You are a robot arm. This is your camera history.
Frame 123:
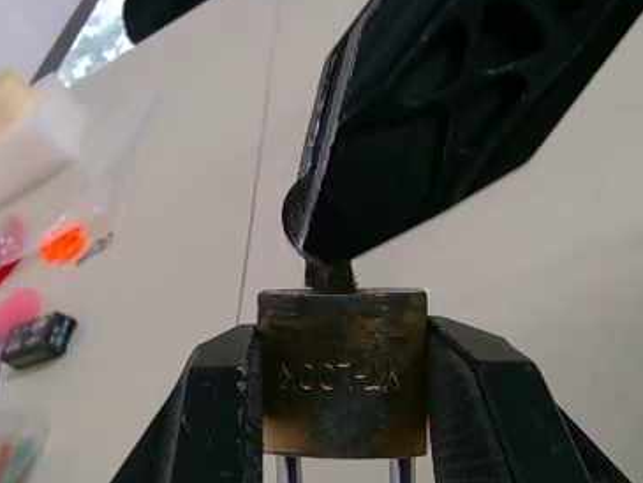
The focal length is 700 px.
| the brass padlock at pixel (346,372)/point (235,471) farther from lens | the brass padlock at pixel (346,372) |
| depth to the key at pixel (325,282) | 10.0 cm |
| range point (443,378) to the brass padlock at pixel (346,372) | 1.4 cm |
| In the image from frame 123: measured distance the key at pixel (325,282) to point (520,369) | 3.3 cm |
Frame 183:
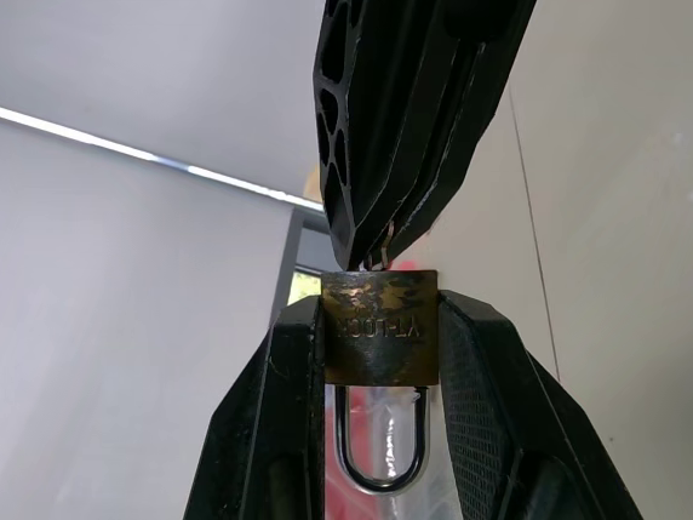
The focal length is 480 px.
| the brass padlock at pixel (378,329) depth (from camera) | 9.4 cm |
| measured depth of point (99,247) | 86.2 cm |
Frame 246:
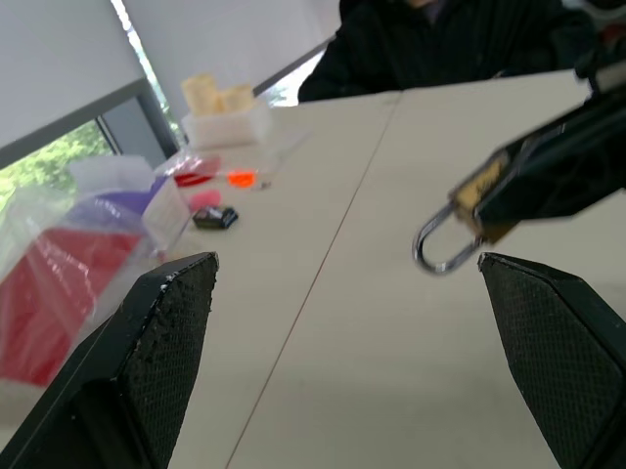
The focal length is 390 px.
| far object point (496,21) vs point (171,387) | point (496,21) |
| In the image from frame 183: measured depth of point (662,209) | 21.9 cm |
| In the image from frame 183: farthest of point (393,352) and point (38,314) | point (38,314) |
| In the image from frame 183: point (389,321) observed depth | 9.4 cm |
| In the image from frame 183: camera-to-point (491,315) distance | 8.0 cm |
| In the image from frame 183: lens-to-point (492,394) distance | 6.4 cm |
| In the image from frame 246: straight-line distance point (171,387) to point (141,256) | 27.4 cm |
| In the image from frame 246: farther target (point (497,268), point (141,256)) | point (141,256) |
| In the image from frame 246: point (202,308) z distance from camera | 8.8 cm |
